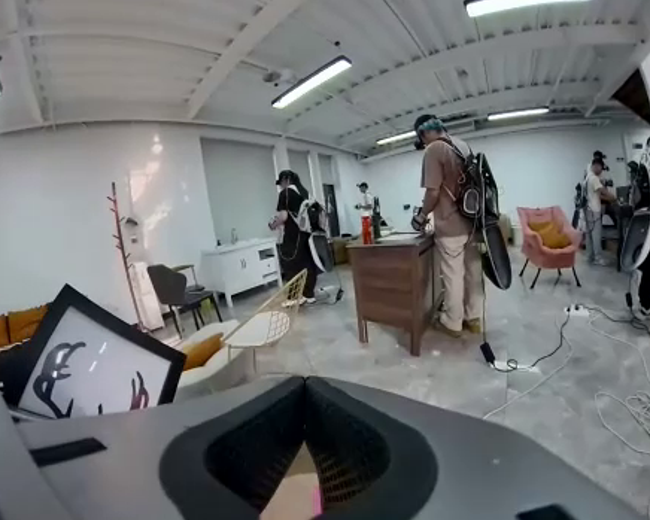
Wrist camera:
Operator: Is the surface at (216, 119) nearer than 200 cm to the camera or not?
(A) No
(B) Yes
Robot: (A) No
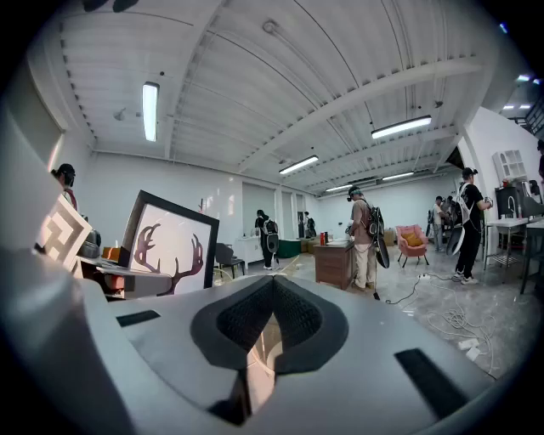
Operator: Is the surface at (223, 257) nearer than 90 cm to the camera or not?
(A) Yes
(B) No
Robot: (B) No
